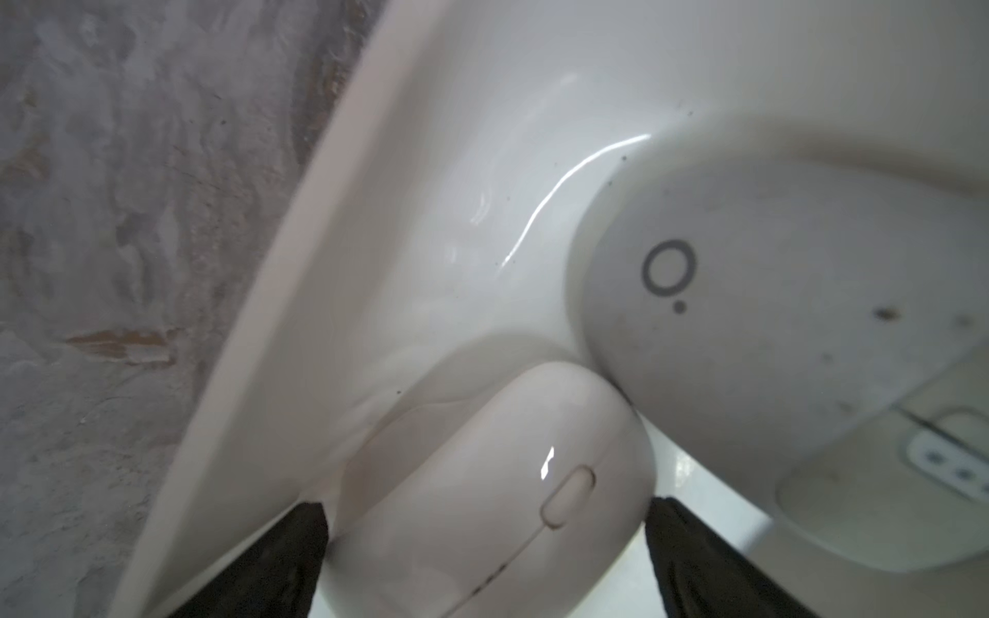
Q: Which way to the oval white mouse at (544, 441) from the tool tip, left or right?
A: right
Q: Vertically, in the gripper's view, how far is the oval white mouse at (544, 441) from the jaws' center line, in cm? Just the number. Use signs: + is down.
A: -2.1
Q: At what distance from the camera does the oval white mouse at (544, 441) appear, in cm? Just the number.
A: 9.0
